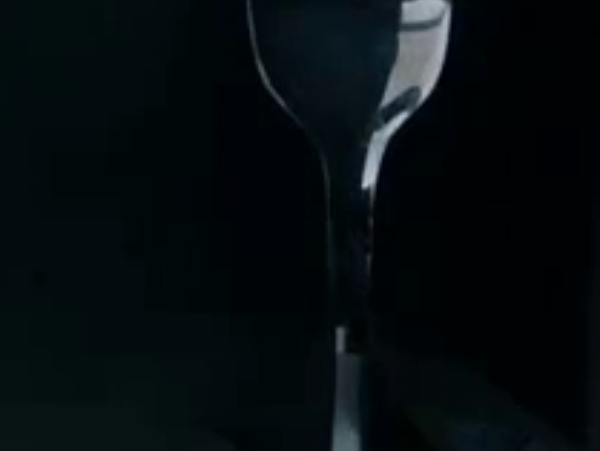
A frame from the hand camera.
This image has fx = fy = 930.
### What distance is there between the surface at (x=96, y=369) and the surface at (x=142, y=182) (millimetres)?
Roughly 25 mm.

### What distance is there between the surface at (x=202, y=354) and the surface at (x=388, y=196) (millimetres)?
Roughly 31 mm.

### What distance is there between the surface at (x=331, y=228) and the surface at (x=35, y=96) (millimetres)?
Roughly 39 mm.

